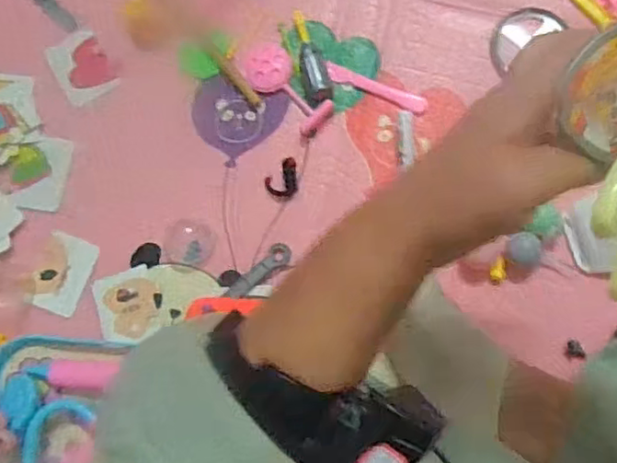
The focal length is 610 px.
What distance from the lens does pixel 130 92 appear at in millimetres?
596

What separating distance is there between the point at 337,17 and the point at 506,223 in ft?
1.284

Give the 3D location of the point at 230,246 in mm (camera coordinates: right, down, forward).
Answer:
(-67, 12, 563)

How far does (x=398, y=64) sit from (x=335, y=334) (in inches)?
14.40

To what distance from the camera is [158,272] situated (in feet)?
1.892

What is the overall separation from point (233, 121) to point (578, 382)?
369 mm

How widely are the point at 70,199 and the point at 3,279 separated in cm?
8.9

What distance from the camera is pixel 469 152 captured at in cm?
25.2

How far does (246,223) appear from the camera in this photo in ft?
1.846

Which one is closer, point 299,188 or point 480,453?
point 480,453

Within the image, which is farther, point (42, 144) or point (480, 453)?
point (42, 144)

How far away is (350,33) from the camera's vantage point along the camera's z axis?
22.59 inches

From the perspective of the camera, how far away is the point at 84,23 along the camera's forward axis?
2.010ft

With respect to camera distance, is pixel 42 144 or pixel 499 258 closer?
pixel 499 258

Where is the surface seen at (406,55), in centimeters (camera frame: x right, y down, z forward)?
(9.4, -16.7, 56.4)

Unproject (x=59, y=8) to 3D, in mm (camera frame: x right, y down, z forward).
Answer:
(-237, -216, 619)

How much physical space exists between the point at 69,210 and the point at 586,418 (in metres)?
0.475

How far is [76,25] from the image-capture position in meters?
0.615

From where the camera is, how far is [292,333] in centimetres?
27.1

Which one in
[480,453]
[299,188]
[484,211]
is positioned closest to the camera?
[484,211]

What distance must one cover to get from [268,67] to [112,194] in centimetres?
18.3

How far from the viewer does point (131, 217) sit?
581mm

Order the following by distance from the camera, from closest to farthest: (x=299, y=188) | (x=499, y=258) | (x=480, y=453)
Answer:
(x=480, y=453) → (x=499, y=258) → (x=299, y=188)
